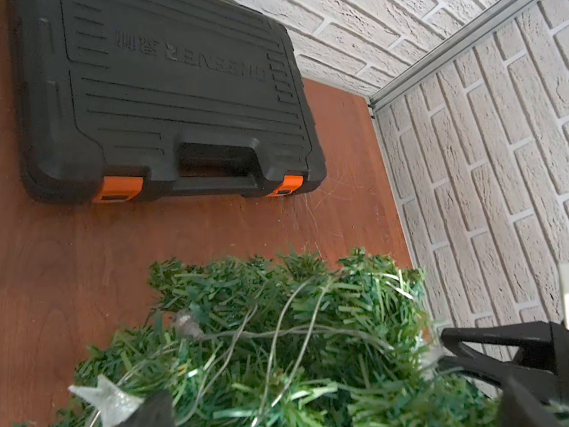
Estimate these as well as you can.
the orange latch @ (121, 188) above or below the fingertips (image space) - above
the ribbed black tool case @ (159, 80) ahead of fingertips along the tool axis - 38 centimeters
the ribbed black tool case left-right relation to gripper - left
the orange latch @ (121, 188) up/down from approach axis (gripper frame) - down 9 centimeters
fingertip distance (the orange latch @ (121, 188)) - 36 centimeters
